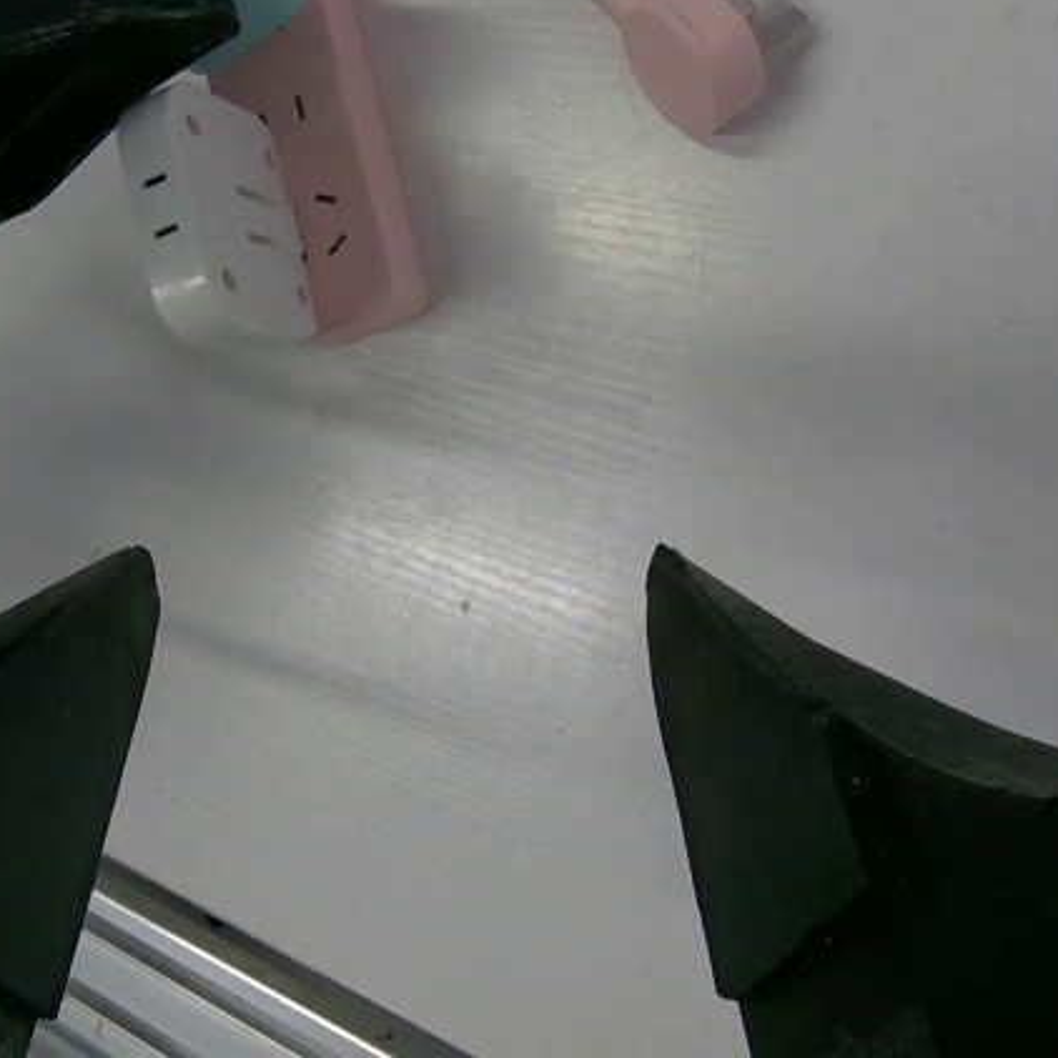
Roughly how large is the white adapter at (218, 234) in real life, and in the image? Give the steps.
Physical size ≈ 6.6 cm
Opposite edges: (184, 82), (242, 342)
Size in pixels = sqrt((242 - 184)^2 + (342 - 82)^2) = 266 px
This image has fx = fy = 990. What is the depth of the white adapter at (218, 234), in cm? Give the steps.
Distance from the camera = focal length * physical size / size in pixels = 990 * 6.6 / 266 = 24.6 cm
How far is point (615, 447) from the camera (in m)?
0.276
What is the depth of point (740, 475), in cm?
26.2
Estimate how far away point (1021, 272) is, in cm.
23.2
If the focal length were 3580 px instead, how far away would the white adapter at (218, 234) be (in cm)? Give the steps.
Distance from the camera = focal length * physical size / size in pixels = 3580 * 6.6 / 266 = 88.8 cm
